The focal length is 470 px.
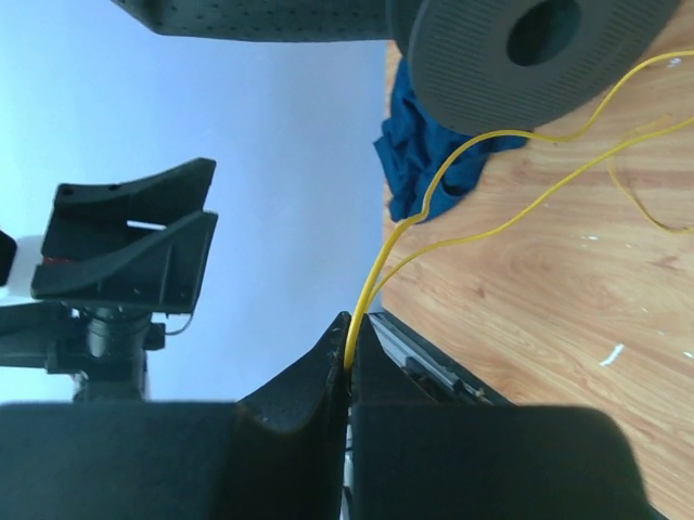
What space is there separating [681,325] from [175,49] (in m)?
0.829

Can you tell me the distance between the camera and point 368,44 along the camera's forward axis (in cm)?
89.7

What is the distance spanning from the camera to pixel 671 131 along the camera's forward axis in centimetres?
33.7

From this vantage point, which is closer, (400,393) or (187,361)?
(400,393)

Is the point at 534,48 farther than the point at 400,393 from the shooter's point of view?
Yes

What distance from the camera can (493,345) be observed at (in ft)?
1.886

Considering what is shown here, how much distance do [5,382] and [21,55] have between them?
1.730 feet

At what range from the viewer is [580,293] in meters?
0.434

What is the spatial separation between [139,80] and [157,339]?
54.1cm

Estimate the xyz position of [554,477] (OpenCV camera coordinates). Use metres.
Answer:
(0.013, 0.014, 0.029)

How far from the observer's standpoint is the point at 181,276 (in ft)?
1.077

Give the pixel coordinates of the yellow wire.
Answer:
[386,250]

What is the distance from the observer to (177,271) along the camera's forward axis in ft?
1.066

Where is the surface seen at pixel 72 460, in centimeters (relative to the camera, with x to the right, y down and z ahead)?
(-1.8, 1.3, 3.2)

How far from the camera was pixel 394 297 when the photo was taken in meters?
0.878

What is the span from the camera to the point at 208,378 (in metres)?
0.931

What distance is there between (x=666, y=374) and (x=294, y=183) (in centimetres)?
70.0

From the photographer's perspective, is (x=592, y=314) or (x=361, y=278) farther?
(x=361, y=278)
